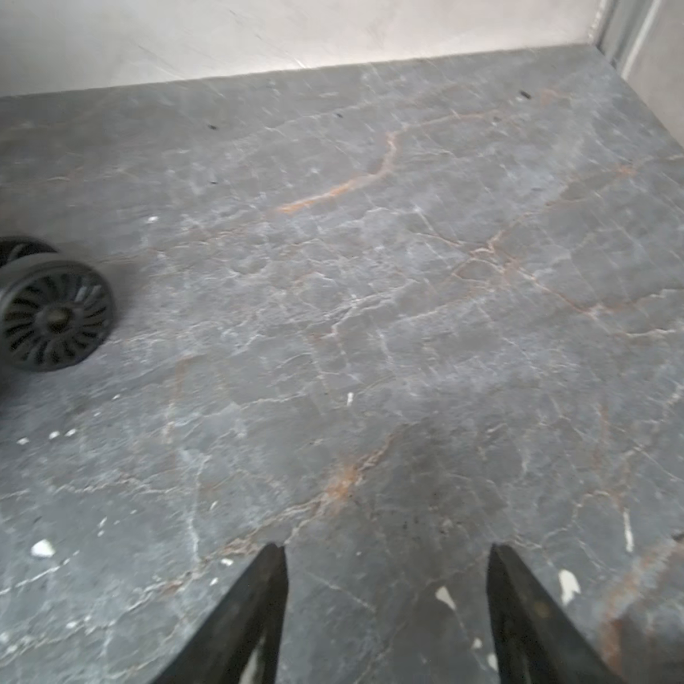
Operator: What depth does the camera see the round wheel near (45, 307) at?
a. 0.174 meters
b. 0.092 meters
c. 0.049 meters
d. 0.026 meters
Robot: a
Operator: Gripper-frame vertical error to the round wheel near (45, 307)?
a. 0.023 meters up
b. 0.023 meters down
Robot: a
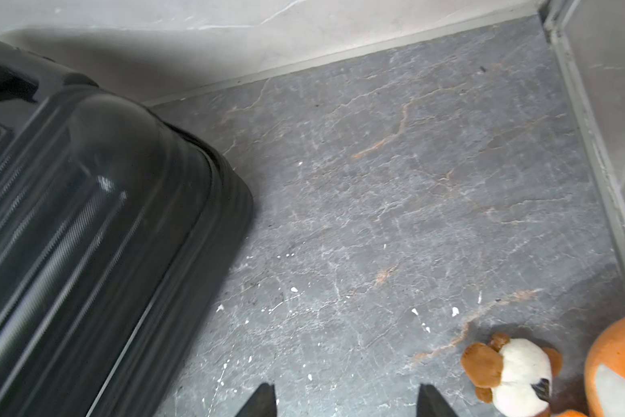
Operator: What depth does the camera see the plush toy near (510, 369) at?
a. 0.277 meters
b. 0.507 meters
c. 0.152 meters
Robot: a
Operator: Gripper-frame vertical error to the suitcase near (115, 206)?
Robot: 0.012 meters up
